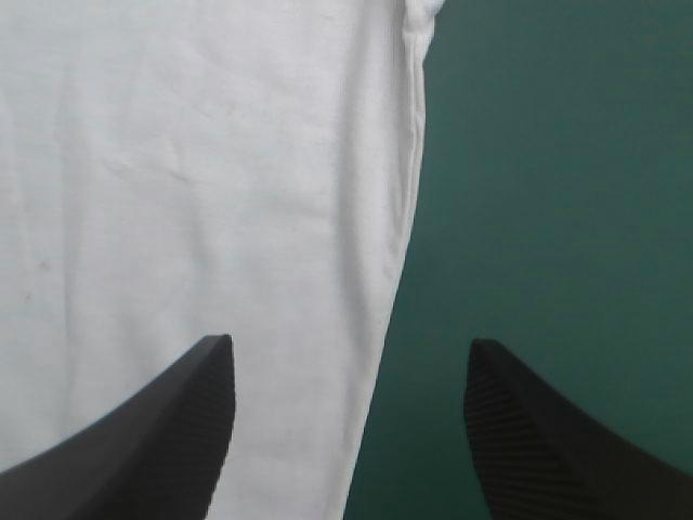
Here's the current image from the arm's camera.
Input: Identify whether the end effector should move up or down in the wrist image to point at the cloth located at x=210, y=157.
Output: Up
Input: What's the sideways correction so the jaws line up with the cloth?
Output: 6.0 cm left
Input: How far in the gripper's pointing direction does the cloth lie beyond the fingertips?
Output: Approx. 12.7 cm
